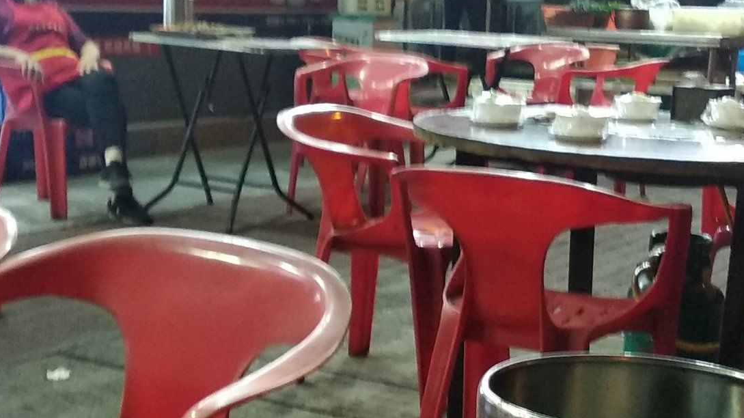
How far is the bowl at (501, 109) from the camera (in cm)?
344.2
